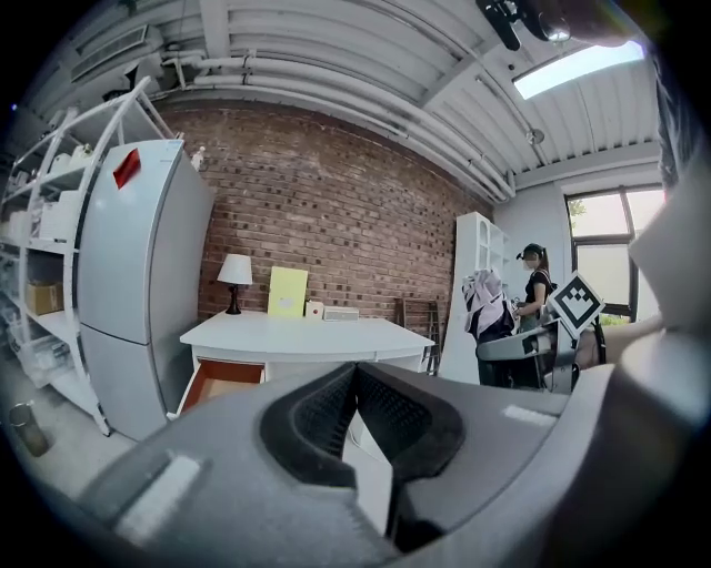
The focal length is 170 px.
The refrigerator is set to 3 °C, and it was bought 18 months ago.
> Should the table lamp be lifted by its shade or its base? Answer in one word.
Base
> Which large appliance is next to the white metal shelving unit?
A fridge is next to the white metal shelving unit.
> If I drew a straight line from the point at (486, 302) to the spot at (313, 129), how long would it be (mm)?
1720
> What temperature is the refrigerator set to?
The refrigerator is set to 3 °C.
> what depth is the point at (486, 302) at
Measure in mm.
222
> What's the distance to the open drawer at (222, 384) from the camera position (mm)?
555
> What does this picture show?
A wide fisheye view from a gripper shows a room with a brick wall, a white desk with a lamp, a fridge, storage shelves and a person in a cap near a window.
